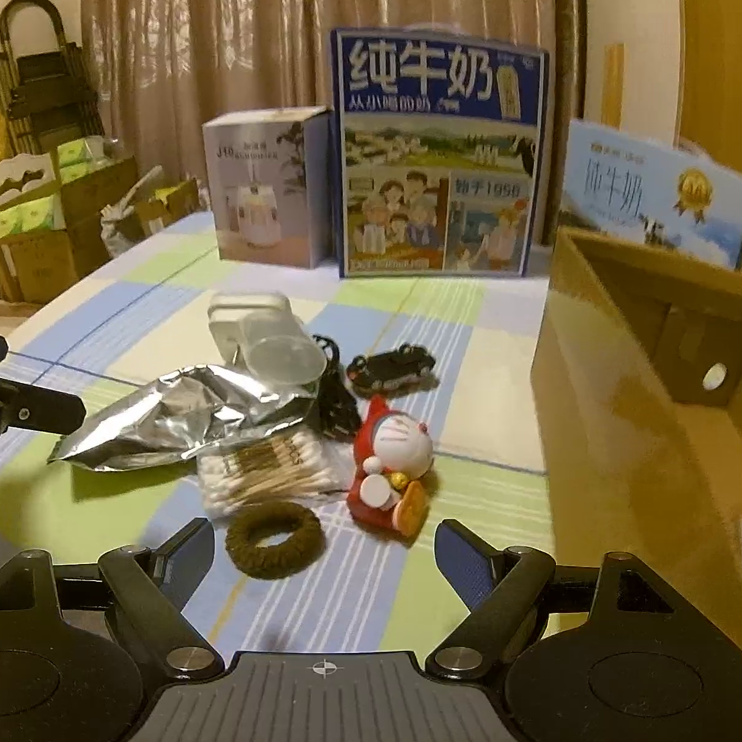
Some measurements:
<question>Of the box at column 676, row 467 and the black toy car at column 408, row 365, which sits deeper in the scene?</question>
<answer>the black toy car</answer>
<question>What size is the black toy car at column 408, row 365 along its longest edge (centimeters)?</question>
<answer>7 centimeters</answer>
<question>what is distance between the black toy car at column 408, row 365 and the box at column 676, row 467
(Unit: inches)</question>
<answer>9 inches</answer>
